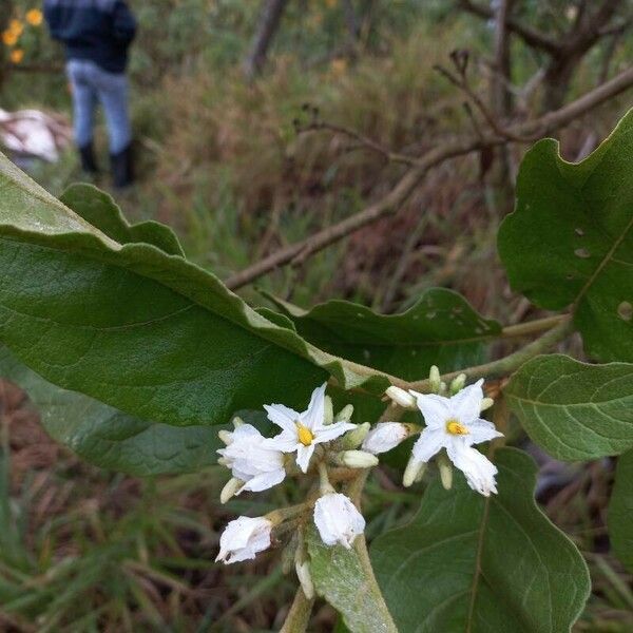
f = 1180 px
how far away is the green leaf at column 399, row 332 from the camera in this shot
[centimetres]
Relative to the camera, the green leaf at column 399, row 332 sits at a depth of 74.6 centimetres.
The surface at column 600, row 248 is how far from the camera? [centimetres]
The camera sees the surface at column 600, row 248 at a depth of 69.3 centimetres.
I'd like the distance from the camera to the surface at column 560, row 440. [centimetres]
From the lens, the surface at column 560, row 440 is about 58.7 centimetres away.
